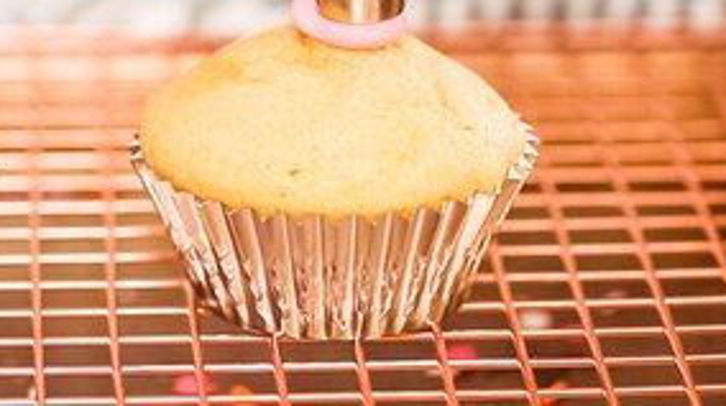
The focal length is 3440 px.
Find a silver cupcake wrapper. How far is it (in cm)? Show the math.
Position in the image: (336, 259)
Edges: (182, 259), (484, 254)
Apparent size = sqrt((484 - 182)^2 + (259 - 254)^2) = 302 px
True size: about 5.2 cm
Depth = focal length * true size / apparent size = 3440 * 5.2 / 302 = 59.2 cm
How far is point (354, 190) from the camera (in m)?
0.591
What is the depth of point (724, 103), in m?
0.671
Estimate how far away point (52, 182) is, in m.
0.629
